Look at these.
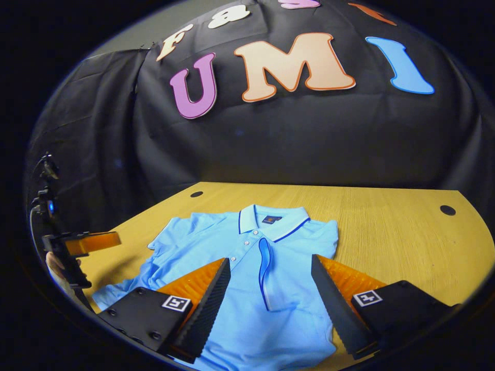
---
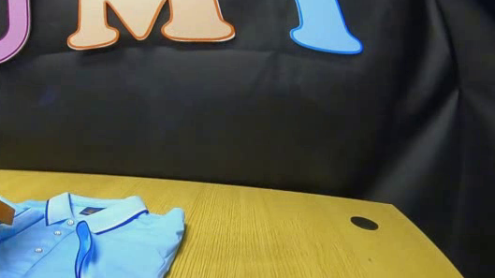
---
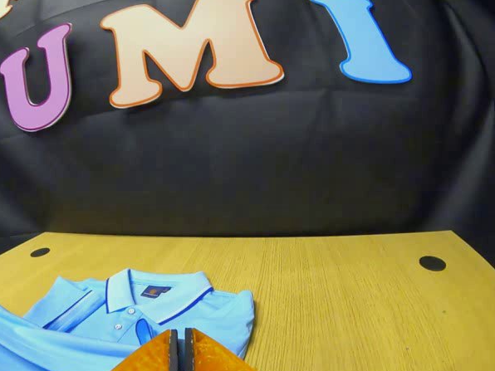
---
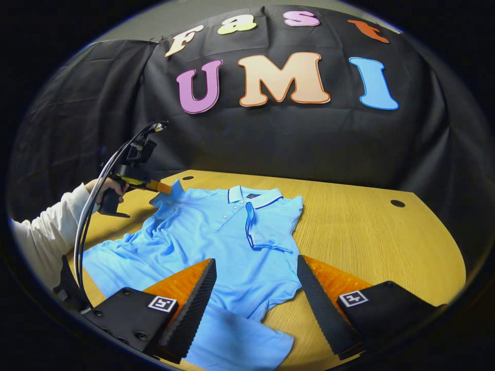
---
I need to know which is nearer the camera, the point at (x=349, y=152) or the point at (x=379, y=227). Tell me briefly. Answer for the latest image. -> Closer: the point at (x=379, y=227)
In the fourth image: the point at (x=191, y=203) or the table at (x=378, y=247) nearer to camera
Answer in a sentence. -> The table at (x=378, y=247) is closer to the camera.
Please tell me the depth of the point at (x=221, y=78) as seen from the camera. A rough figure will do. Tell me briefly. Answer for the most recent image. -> About 60 centimeters from the camera.
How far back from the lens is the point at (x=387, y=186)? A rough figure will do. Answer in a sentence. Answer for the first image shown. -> Its depth is about 39 centimeters.
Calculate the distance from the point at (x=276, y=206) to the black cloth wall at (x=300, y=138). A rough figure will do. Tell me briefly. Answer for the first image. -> Estimated: 25 centimeters.
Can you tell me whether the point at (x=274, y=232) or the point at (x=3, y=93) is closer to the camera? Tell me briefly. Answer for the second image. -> Should be the point at (x=274, y=232).
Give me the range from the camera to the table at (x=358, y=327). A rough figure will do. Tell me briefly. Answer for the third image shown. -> Close to 27 centimeters.
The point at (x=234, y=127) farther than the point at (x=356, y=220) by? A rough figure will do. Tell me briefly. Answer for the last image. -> Estimated 35 centimeters.
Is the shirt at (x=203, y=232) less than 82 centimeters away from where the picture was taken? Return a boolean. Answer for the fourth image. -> True
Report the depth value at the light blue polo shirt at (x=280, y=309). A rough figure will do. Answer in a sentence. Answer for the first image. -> It's about 15 centimeters away.
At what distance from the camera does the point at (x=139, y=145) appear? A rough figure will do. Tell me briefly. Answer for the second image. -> Roughly 64 centimeters.
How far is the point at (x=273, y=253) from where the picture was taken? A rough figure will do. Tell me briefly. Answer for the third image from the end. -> Looks like 37 centimeters.
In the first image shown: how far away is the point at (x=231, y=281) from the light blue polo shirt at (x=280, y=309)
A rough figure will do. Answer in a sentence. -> The distance is about 10 centimeters.
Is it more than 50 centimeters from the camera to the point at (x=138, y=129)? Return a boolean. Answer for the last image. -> True
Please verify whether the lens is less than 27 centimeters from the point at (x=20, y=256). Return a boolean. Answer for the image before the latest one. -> False
